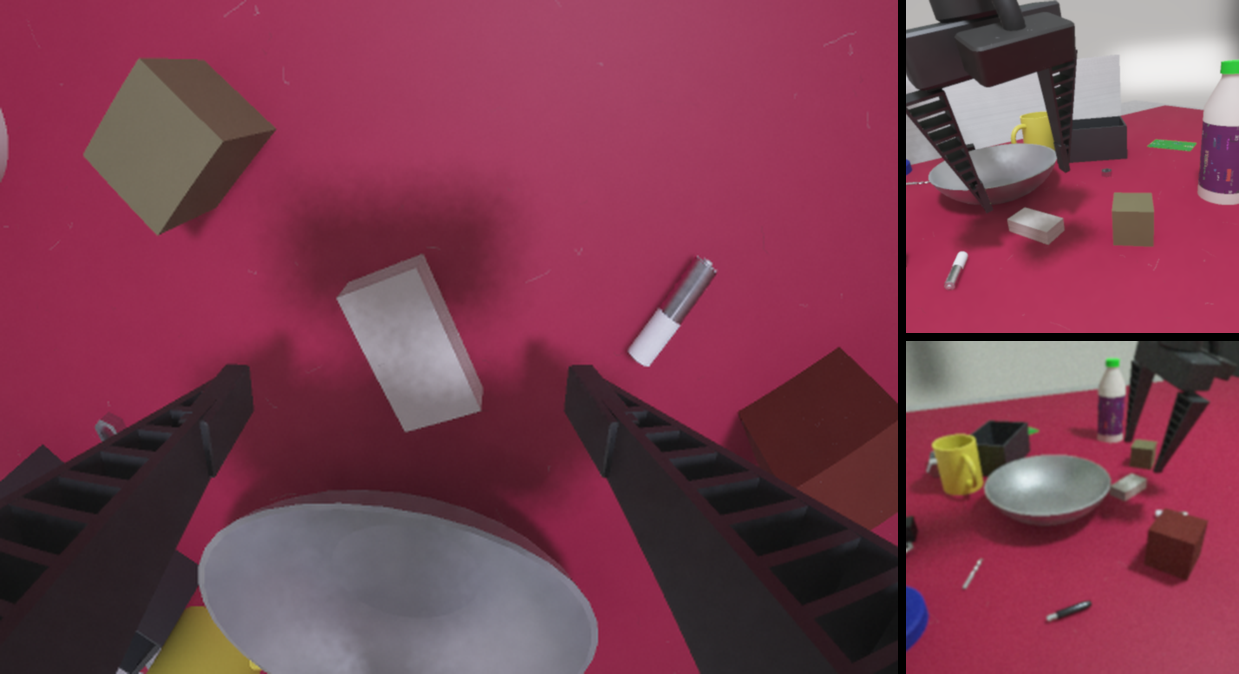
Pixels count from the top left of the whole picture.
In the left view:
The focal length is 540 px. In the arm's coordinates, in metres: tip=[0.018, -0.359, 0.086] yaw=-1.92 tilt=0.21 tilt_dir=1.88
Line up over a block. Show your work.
Block: at (411, 344)
Spot straight below the gripper: (431, 318)
Offset right in the picture ≈ -0.007 m
Offset up in the picture ≈ -0.011 m
Picture right, in the arm's axes = (cos(yaw), sin(yaw)) = (cos(-1.92), sin(-1.92)) = (-0.342, -0.940)
Picture up, in the arm's axes = (-sin(yaw), cos(yaw)) = (0.940, -0.342)
Move = offset right · picture right + offset up · picture up = -0.007 · (-0.342, -0.940) + (-0.011) · (0.940, -0.342) = (-0.008, 0.010) m
Target = tip + move = (0.018, -0.359) + (-0.008, 0.010) = (0.010, -0.349) m
Length of the move = √((-0.008)² + 0.010²) = 0.013 m
Lined up to begin with (within 0.02 m)? 0.013 < 0.02, so yes
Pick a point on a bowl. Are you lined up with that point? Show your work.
Bowl: at (392, 591)
Spot straight below the gripper: (431, 318)
Offset right in the picture ≈ -0.020 m
Offset up in the picture ≈ -0.171 m
Picture right, in the arm's axes = (cos(yaw), sin(yaw)) = (cos(-1.92), sin(-1.92)) = (-0.342, -0.940)
Picture up, in the arm's axes = (-sin(yaw), cos(yaw)) = (0.940, -0.342)
Move = offset right · picture right + offset up · picture up = -0.020 · (-0.342, -0.940) + (-0.171) · (0.940, -0.342) = (-0.154, 0.077) m
Target = tip + move = (0.018, -0.359) + (-0.154, 0.077) = (-0.136, -0.282) m
Length of the move = √((-0.154)² + 0.077²) = 0.172 m
Lined up (within 0.02 m)? 0.172 ≥ 0.02, so no
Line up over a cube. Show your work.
Cube: at (175, 141)
Spot straight below the gripper: (431, 318)
Offset right in the picture ≈ -0.078 m
Offset up in the picture ≈ 0.064 m
Picture right, in the arm's axes = (cos(yaw), sin(yaw)) = (cos(-1.92), sin(-1.92)) = (-0.342, -0.940)
Picture up, in the arm's axes = (-sin(yaw), cos(yaw)) = (0.940, -0.342)
Move = offset right · picture right + offset up · picture up = -0.078 · (-0.342, -0.940) + 0.064 · (0.940, -0.342) = (0.087, 0.051) m
Target = tip + move = (0.018, -0.359) + (0.087, 0.051) = (0.105, -0.308) m
Length of the move = √(0.087² + 0.051²) = 0.101 m
Lined up to begin with (within 0.02 m)? 0.101 ≥ 0.02, so no
